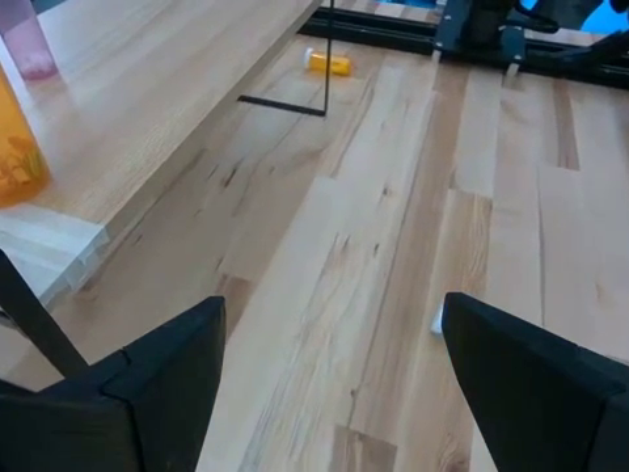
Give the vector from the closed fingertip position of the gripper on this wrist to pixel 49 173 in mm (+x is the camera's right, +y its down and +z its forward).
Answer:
(-134, -50, 90)

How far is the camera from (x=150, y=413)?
0.063 meters

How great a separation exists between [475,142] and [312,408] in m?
0.360

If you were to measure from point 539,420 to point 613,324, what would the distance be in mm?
331

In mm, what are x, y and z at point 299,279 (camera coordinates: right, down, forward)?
(-13, 36, 348)

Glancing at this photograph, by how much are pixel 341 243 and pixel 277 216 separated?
6.6 cm

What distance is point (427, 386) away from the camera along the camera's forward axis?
293mm

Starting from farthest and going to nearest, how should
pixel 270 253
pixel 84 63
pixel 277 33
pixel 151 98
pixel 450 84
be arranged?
pixel 450 84 → pixel 270 253 → pixel 277 33 → pixel 84 63 → pixel 151 98

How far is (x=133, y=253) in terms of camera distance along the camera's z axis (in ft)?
1.171

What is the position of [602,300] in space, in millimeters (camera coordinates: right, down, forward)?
(233, 53, 351)

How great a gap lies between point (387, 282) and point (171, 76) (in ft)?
0.732

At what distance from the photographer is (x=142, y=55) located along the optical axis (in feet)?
0.946

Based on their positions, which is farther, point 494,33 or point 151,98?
point 494,33

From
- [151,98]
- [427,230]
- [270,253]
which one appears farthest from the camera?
[427,230]

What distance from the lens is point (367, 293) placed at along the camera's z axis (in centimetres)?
34.4

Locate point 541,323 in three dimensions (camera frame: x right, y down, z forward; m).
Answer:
(0.175, 0.068, 0.334)

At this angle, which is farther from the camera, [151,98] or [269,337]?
[269,337]

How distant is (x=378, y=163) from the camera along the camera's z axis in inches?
18.08

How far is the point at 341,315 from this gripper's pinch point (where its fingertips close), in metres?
0.222

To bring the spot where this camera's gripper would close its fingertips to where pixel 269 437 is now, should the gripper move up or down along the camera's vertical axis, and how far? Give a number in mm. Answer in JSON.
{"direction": "down", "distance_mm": 106}

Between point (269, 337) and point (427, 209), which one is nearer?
point (269, 337)

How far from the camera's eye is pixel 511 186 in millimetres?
444

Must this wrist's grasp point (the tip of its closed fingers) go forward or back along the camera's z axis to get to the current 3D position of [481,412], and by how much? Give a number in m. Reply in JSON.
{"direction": "back", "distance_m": 0.020}

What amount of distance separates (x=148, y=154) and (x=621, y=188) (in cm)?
46.8

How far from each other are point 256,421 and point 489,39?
1.964ft

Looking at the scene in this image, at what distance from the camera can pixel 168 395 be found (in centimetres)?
6.9

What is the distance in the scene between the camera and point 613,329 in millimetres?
333
